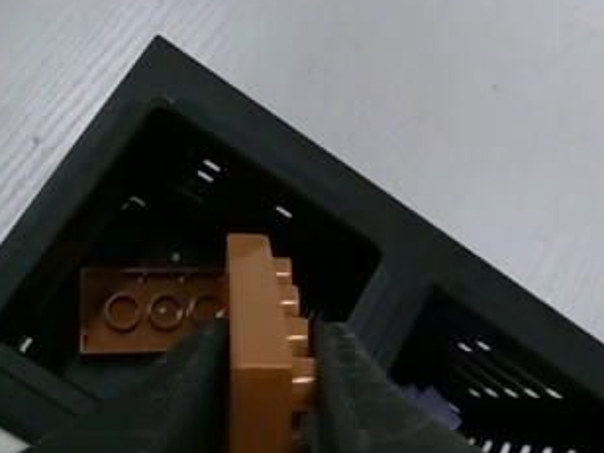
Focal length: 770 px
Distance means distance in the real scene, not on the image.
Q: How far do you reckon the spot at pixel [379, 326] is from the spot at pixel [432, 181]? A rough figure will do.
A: Around 17 cm.
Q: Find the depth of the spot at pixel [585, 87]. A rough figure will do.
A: That's 41 cm.
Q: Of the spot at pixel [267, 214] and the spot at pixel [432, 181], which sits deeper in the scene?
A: Probably the spot at pixel [432, 181].
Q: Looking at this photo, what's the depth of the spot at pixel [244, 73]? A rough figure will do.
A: 35 cm.
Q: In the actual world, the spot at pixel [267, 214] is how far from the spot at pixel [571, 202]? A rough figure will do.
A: The distance is about 21 cm.
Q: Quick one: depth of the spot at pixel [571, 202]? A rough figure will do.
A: It's about 39 cm away.
